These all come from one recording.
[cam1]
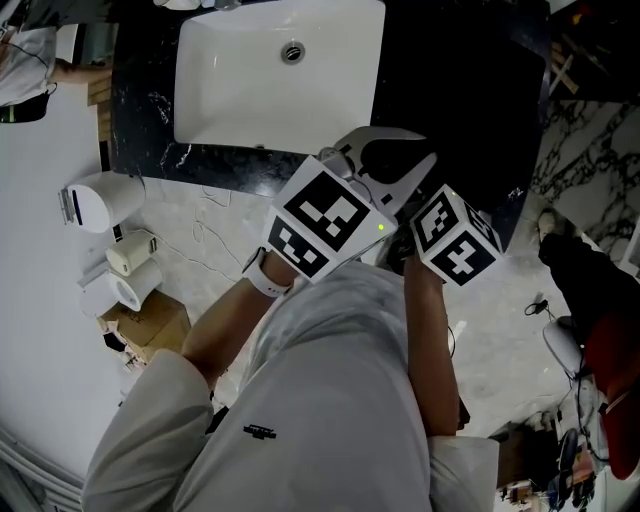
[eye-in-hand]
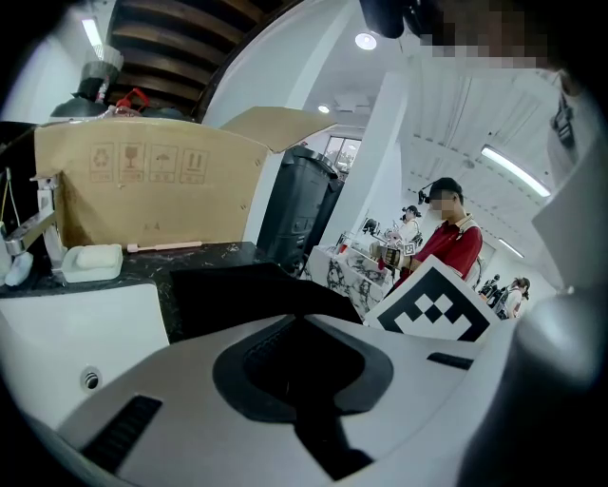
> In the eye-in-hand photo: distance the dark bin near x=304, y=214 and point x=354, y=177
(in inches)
23.2 in
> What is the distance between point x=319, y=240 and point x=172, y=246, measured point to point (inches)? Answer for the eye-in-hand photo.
53.3 in
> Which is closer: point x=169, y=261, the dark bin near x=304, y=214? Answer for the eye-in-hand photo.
point x=169, y=261
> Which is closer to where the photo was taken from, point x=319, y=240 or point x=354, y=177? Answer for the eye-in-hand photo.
point x=354, y=177
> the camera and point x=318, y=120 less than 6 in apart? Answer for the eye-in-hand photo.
no
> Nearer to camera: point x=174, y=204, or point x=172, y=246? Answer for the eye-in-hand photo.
point x=174, y=204
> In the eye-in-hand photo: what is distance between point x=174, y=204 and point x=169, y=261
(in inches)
4.8 in
